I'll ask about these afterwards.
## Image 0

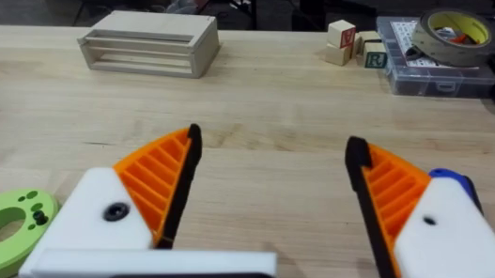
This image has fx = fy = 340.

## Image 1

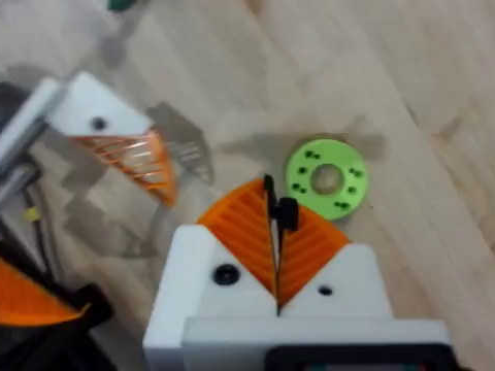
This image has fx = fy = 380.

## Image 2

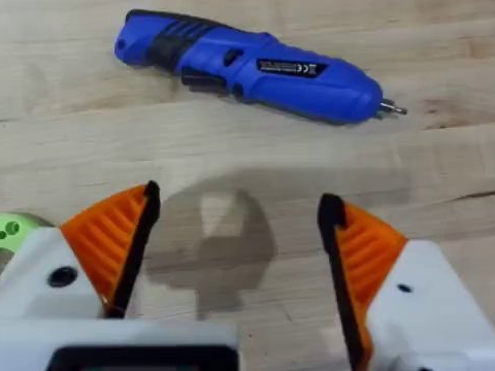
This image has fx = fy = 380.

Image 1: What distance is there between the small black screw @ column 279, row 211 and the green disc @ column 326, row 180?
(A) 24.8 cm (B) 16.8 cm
A
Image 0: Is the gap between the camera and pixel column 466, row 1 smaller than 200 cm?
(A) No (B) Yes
A
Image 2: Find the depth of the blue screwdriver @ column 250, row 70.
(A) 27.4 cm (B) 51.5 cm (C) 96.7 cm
A
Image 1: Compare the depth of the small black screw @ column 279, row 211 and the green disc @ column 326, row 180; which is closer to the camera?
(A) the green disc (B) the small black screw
B
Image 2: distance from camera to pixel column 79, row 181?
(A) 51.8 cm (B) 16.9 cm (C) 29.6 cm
C
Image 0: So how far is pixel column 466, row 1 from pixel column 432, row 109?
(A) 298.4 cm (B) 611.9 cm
A
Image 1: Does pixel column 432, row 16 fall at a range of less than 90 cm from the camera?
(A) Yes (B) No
A
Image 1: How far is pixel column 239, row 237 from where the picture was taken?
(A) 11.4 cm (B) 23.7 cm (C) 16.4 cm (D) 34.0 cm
C
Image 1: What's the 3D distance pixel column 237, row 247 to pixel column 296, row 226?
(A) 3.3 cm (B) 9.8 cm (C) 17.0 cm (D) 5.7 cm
A
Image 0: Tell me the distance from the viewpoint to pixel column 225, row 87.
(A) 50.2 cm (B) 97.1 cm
A
